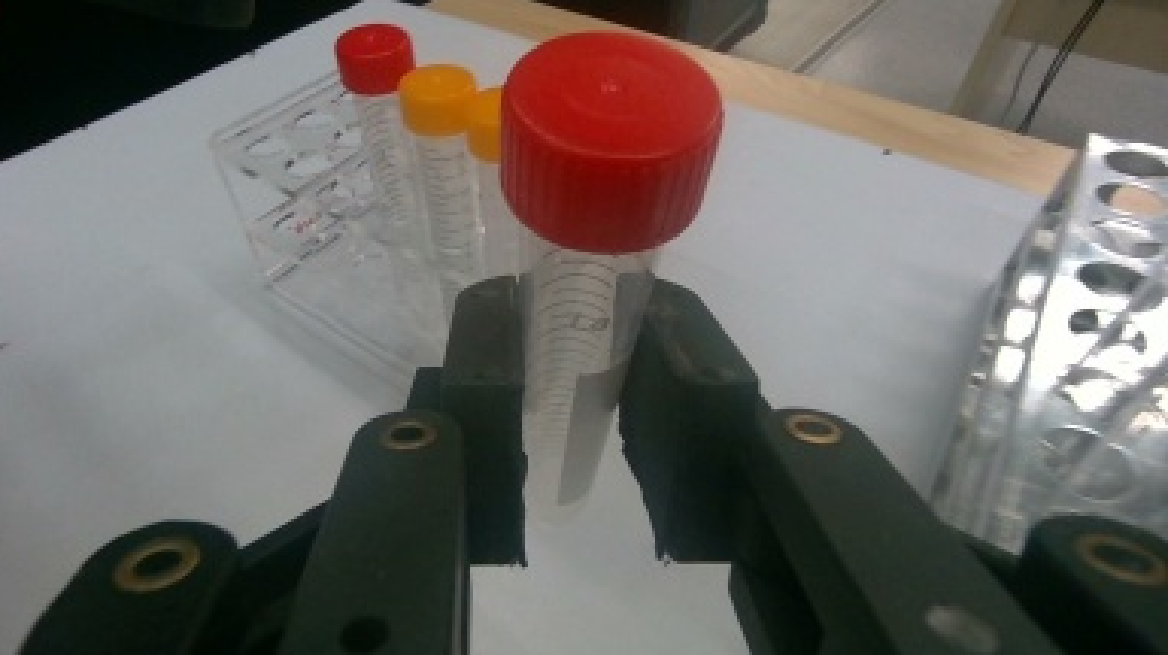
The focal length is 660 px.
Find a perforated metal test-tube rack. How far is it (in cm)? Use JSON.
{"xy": [1057, 447], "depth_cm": 14.8}
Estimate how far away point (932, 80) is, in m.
1.864
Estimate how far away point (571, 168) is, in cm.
5.5
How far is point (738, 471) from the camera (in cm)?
7.9
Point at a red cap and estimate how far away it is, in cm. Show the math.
Position in the image: (611, 104)
Edge pixels: (611, 34), (611, 253)
Apparent size = 253 - 34 = 219 px
Physical size ~ 2.0 cm
Depth = focal length * physical size / apparent size = 660 * 2.0 / 219 = 6.0 cm
